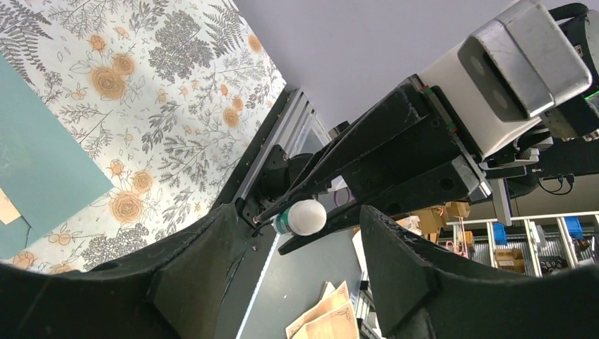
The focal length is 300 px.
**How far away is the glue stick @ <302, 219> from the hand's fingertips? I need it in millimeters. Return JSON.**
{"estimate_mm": 14}

